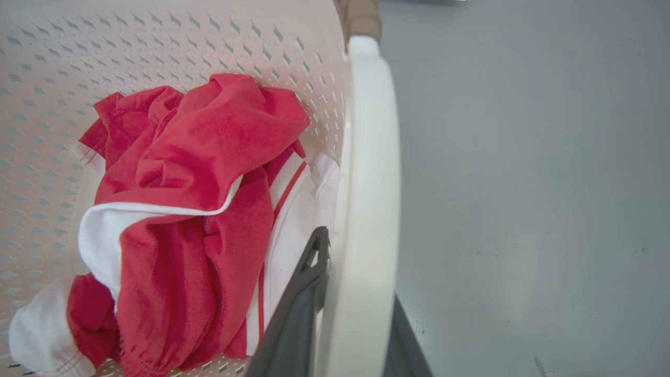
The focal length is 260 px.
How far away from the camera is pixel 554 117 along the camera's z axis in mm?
288

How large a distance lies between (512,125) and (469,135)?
5.4cm

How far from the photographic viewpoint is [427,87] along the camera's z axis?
0.289 metres

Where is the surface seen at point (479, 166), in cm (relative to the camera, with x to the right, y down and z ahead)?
(15.7, -4.8, 27.9)

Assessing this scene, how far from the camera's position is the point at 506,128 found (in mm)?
287

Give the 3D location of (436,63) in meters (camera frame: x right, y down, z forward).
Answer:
(0.116, -0.168, 0.292)

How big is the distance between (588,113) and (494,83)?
0.115 m

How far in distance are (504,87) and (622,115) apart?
0.475 feet

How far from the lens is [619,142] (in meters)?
0.281

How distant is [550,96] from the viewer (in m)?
0.291

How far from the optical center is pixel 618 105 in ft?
0.938

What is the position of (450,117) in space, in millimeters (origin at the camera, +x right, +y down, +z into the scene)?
(129, -104, 287)

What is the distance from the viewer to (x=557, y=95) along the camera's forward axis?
291mm

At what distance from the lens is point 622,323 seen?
0.249 metres

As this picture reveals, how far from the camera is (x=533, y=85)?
0.962 ft
